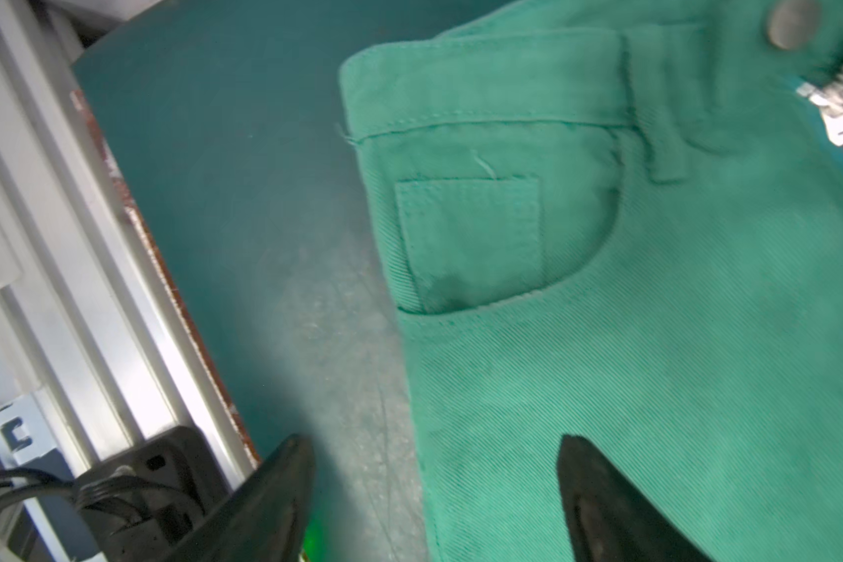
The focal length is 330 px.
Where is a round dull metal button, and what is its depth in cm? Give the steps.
Position in the image: (793, 20)
Edges: (772, 9), (816, 31)
Apparent size = sqrt((816 - 772)^2 + (31 - 9)^2) = 49 px
Actual size ≈ 1.7 cm
Distance = focal length * actual size / apparent size = 330 * 1.7 / 49 = 11.4 cm
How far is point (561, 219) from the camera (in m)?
0.14
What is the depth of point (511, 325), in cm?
14.4
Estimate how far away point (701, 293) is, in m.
0.13
